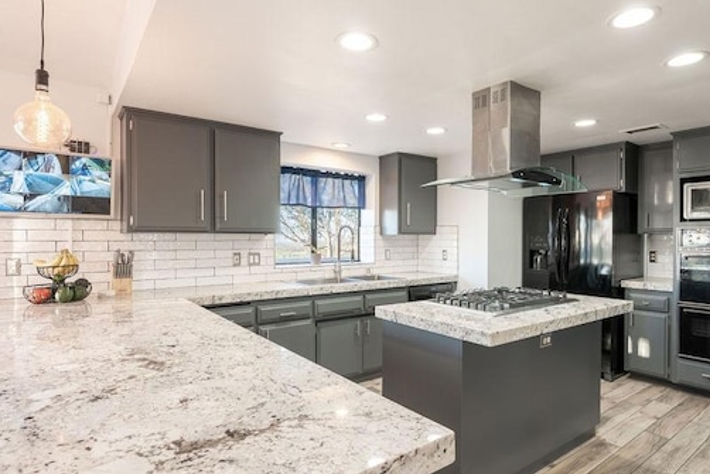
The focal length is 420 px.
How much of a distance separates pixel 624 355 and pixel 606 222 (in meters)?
1.28

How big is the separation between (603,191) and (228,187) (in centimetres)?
335

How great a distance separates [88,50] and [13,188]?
3.38 ft

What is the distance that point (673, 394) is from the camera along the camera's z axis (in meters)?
3.34

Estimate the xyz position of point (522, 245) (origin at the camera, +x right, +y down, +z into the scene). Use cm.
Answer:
(187, 10, 452)

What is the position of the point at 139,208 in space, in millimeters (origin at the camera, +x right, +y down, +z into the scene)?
(-1481, -193, 3008)

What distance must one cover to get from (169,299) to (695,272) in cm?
405

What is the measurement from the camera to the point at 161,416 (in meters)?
0.89

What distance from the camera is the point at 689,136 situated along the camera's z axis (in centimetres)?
331

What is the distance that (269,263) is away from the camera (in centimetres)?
393

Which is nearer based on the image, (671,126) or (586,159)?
(671,126)

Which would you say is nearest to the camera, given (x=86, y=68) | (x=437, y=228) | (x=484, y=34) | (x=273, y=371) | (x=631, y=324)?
(x=273, y=371)

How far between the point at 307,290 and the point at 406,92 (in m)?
1.70

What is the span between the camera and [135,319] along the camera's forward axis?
2035 mm

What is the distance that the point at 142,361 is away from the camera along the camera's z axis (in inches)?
52.2

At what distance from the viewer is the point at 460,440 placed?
193cm

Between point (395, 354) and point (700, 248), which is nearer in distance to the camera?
point (395, 354)

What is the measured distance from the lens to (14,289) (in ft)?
9.37

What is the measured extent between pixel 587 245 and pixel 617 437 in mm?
1826

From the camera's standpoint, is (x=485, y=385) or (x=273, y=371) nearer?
(x=273, y=371)

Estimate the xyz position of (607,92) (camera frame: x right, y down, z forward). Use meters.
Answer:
(1.56, -0.89, 2.49)

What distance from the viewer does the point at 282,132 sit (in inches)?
143

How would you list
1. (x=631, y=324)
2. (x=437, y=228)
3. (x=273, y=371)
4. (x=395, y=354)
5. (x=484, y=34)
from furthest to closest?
(x=437, y=228)
(x=631, y=324)
(x=395, y=354)
(x=484, y=34)
(x=273, y=371)
